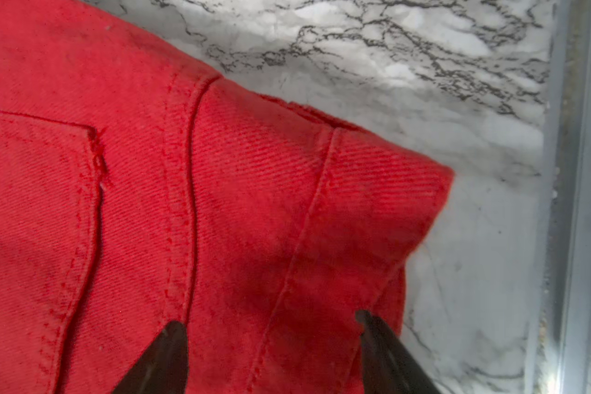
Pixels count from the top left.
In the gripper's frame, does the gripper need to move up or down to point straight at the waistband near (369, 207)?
up
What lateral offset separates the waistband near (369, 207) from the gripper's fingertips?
27 mm right
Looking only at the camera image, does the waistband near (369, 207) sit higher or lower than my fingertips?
higher
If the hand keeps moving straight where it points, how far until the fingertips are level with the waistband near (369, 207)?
11 mm
